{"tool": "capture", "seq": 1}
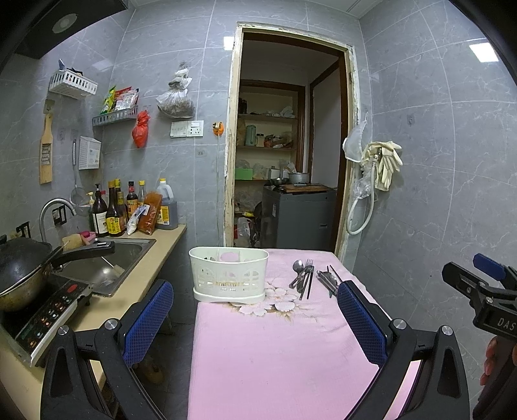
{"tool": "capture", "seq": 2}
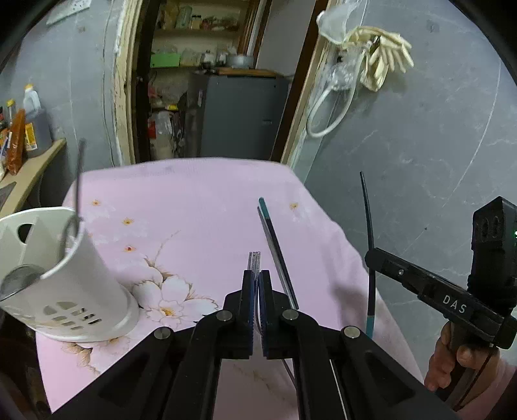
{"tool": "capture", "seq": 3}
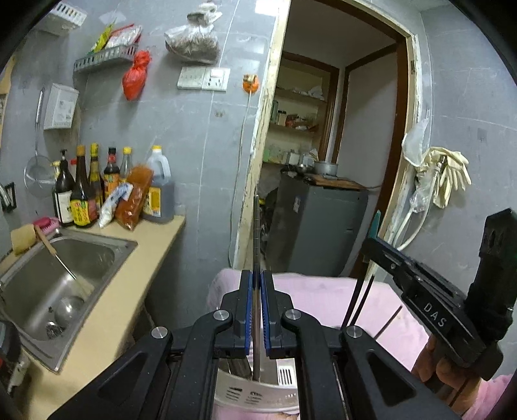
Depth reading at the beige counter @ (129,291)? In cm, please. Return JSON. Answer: {"result_cm": 31.7}
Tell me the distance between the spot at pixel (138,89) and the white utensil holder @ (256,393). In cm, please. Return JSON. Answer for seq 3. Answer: {"result_cm": 78.1}
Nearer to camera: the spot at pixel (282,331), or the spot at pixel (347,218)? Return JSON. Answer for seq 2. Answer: {"result": "spot at pixel (282,331)"}
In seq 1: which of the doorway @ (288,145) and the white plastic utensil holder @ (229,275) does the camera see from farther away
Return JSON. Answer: {"result": "doorway"}
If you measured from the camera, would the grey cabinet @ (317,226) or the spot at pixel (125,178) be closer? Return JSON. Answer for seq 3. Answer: {"result": "spot at pixel (125,178)"}
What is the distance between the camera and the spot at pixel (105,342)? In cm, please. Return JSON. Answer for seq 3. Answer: {"result_cm": 19.9}
